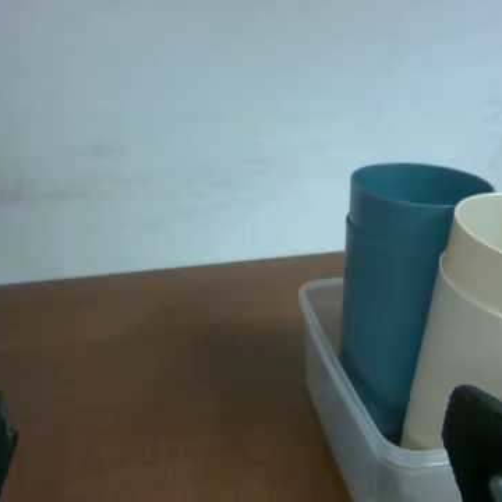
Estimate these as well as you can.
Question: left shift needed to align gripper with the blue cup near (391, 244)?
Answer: No.

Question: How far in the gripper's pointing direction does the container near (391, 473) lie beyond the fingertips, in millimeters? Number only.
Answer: 93

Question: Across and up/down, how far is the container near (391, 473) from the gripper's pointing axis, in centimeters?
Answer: 8.6 right, 14.0 down

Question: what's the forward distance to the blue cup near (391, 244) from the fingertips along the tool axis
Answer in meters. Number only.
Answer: 0.185

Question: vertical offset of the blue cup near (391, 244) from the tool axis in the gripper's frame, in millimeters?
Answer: 48 down

